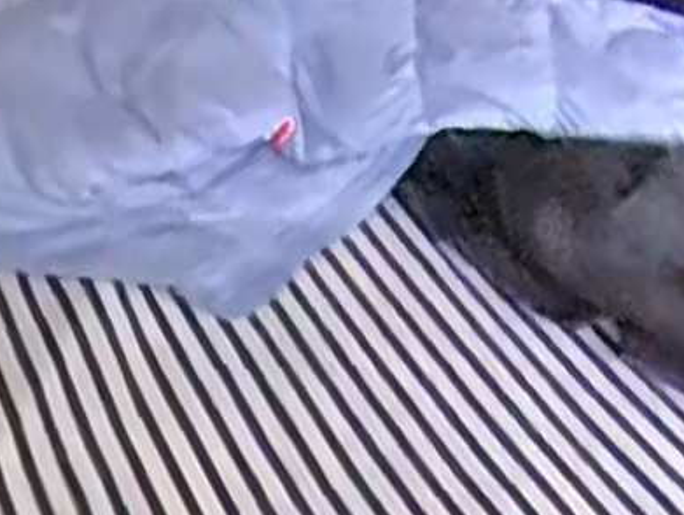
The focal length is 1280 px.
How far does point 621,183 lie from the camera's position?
0.878m

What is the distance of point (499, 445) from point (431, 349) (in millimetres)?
96

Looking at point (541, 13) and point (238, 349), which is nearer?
point (238, 349)

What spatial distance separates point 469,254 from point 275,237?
0.461 feet

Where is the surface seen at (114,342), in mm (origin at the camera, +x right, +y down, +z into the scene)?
(-146, 55, 823)

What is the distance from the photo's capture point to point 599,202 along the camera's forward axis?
2.902 ft

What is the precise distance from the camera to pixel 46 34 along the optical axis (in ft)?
3.206

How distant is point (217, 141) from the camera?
0.917 m

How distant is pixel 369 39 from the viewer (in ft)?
3.238

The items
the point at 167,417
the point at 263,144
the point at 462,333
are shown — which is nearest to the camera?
the point at 167,417

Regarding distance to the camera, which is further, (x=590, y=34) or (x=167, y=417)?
(x=590, y=34)

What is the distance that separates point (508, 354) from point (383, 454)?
0.133 m

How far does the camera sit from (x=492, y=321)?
87.7 centimetres

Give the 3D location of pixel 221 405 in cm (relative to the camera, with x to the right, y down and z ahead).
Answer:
(-7.5, 9.2, 80.0)

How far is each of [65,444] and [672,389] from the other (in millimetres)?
383

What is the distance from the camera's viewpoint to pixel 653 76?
927 mm

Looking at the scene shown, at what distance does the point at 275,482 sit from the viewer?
2.469ft

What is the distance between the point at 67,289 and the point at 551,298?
33.2 centimetres

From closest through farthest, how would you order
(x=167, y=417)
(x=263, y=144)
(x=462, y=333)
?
(x=167, y=417)
(x=462, y=333)
(x=263, y=144)

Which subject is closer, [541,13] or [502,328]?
[502,328]

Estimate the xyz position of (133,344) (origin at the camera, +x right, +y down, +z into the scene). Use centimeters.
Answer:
(-13.4, 5.6, 82.3)

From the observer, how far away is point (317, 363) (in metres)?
0.834

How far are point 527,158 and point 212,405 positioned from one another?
0.958ft
